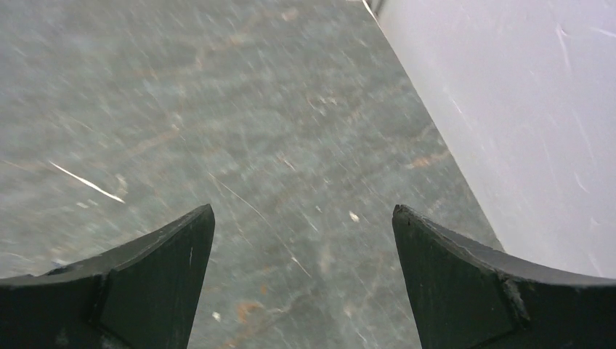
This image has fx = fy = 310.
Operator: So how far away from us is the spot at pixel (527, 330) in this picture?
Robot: 6.1 centimeters
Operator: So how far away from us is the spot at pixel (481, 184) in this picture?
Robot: 36.0 centimeters
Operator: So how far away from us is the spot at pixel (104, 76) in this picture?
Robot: 31.8 centimeters
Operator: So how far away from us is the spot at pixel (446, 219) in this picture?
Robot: 31.7 centimeters
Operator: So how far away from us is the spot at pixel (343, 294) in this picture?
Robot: 25.4 centimeters
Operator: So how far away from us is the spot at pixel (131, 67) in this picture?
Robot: 33.2 centimeters
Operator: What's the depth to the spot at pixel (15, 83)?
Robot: 29.1 centimeters
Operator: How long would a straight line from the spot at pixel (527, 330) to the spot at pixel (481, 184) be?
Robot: 33.9 centimeters
